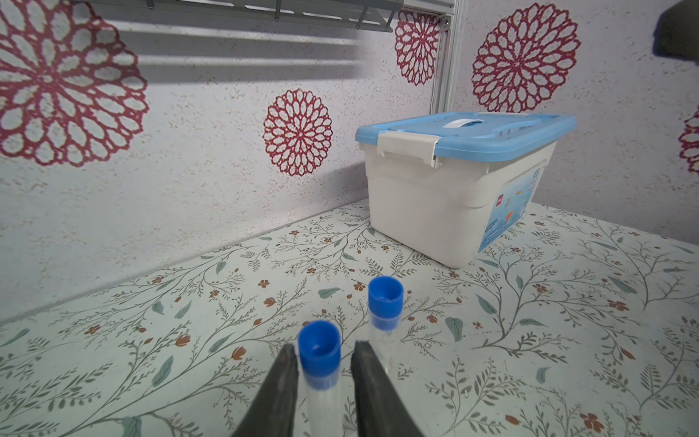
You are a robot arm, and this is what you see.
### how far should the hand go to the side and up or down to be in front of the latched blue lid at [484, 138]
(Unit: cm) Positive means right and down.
(18.9, -3.5)

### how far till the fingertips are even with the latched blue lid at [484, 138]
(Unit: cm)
23.5

